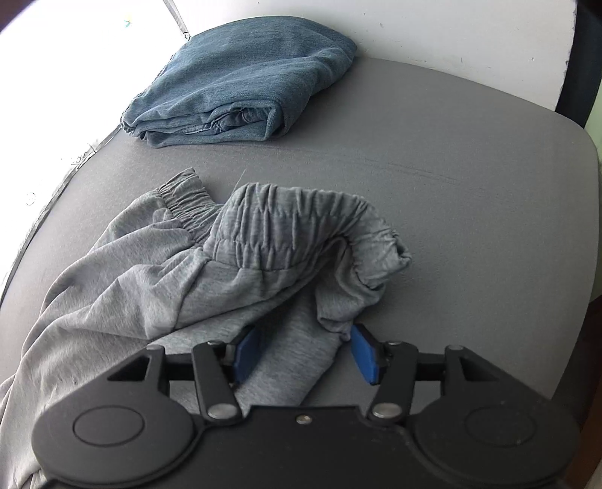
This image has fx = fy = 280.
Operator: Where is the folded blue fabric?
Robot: It is on the grey surface, behind the crumpled grey garment.
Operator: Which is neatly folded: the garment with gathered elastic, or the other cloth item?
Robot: Other
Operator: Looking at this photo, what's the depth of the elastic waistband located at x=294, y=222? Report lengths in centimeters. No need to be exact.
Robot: 12 centimetres.
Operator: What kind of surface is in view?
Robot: It is a smooth, plain grey surface with a rounded edge.
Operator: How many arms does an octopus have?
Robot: An octopus has eight arms.
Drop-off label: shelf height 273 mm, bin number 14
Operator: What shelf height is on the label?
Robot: 273 mm
